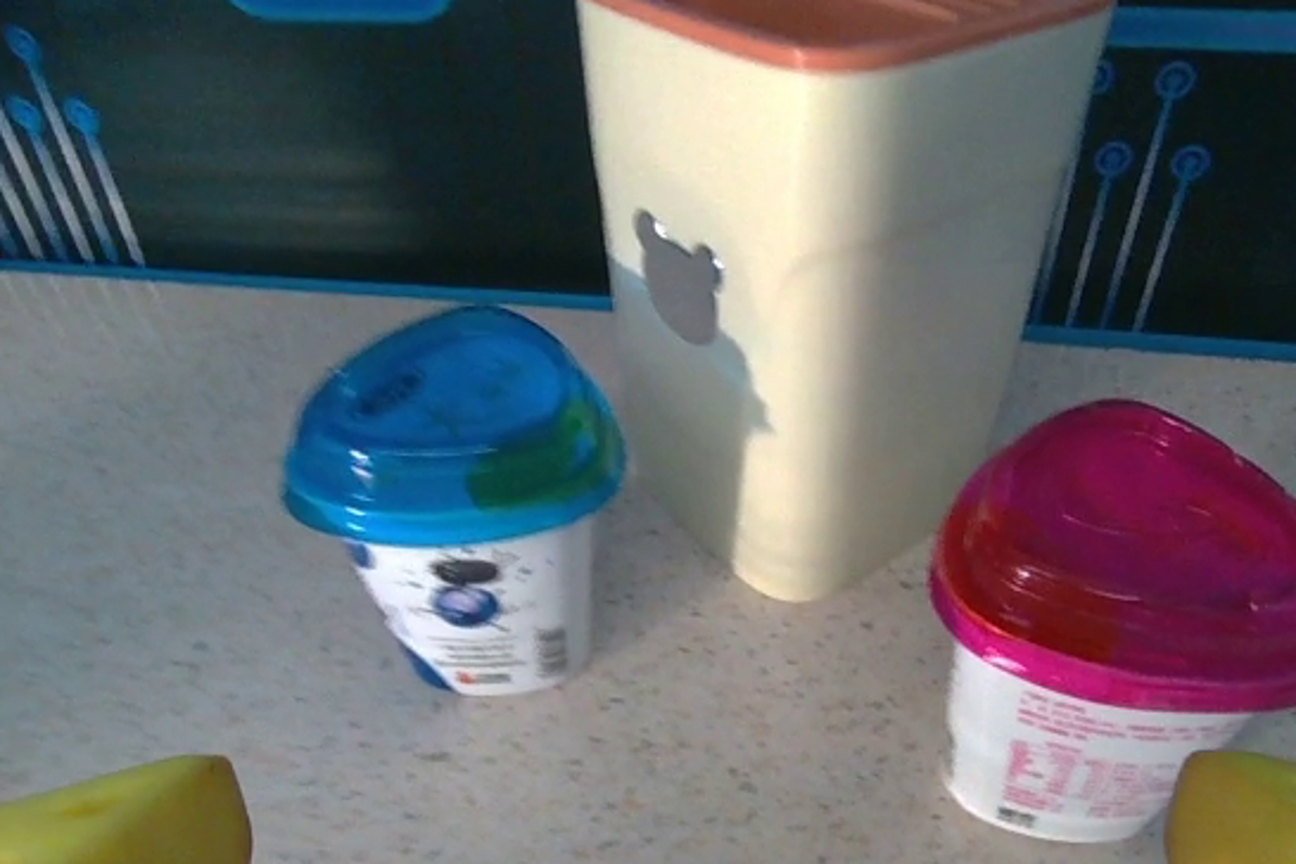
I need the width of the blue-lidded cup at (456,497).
10 cm
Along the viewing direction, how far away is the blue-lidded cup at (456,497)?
25 cm
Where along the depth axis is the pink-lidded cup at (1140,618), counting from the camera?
21 cm
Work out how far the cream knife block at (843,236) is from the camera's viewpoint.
25 cm
